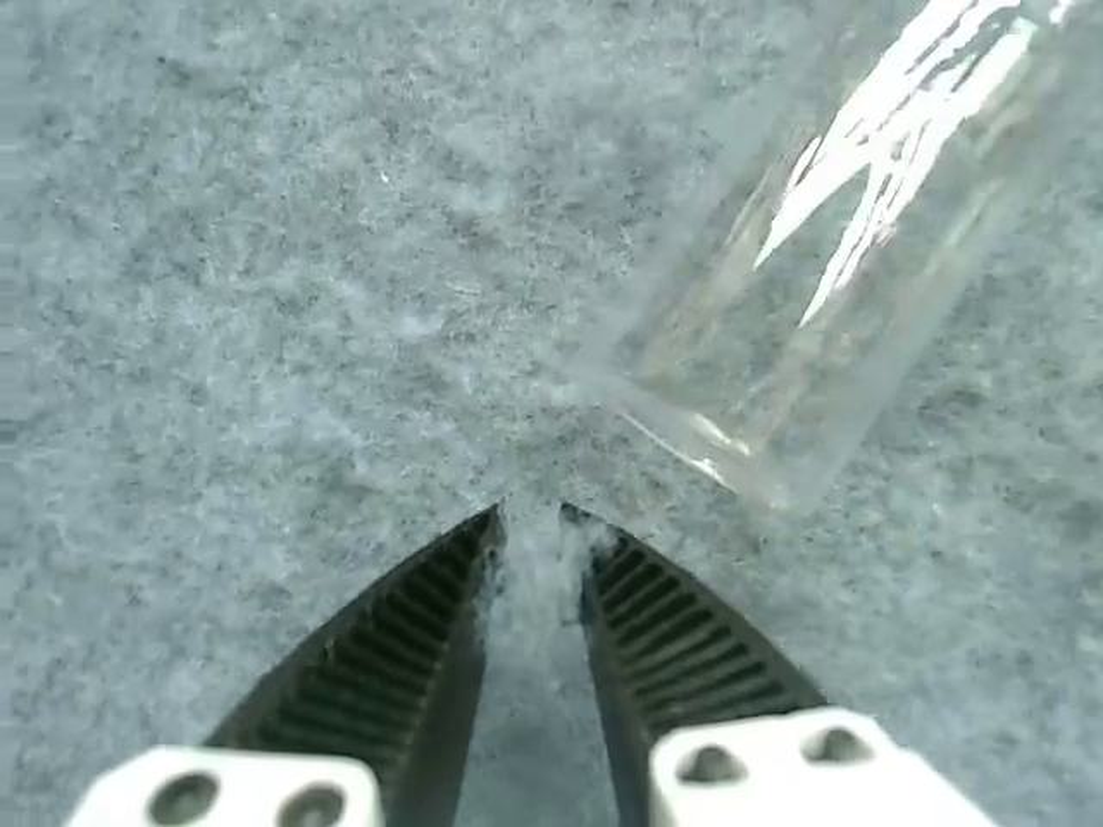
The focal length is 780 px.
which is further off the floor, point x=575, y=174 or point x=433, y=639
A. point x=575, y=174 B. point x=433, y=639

B. point x=433, y=639

